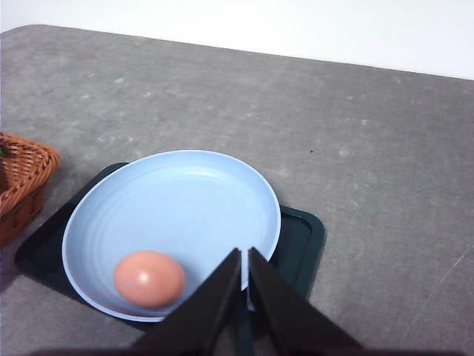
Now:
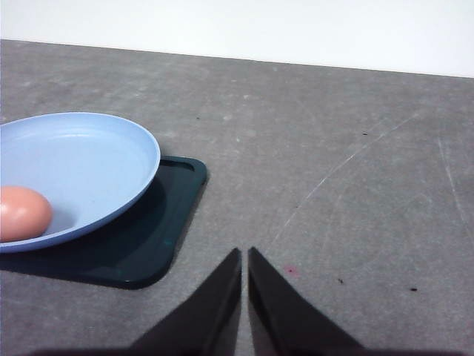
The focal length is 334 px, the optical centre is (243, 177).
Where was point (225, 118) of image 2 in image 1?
[341, 153]
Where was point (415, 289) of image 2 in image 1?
out of view
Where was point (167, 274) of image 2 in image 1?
out of view
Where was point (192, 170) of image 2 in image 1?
[309, 229]
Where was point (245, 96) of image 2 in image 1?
[363, 122]
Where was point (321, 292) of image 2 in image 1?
out of view
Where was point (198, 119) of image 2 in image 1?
[312, 152]
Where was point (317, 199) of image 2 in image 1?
[451, 287]
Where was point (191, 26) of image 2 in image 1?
[307, 28]
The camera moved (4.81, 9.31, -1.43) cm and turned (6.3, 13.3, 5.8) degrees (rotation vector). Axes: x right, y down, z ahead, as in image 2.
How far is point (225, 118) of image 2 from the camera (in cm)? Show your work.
In image 1: (341, 153)
Lens distortion: small
Corrected for the turn = (341, 153) rotated by (-6.3, -13.3, -5.8) degrees = (260, 185)
Disparity in y = 185 − 118 = 67 px
Pixels from centre = 185 − 177 = 8 px
Depth = (focal length × move down − pixels from centre × move ahead) / disparity = (334 × 9.31 − 8 × (-1.43)) / 67 = (3109.54 − (-11.44)) / 67 = 3120.98 / 67 = 46.6 cm
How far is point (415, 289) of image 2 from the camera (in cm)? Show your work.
In image 1: out of view, so can't triangulate
Depth ≈ 25.0 cm
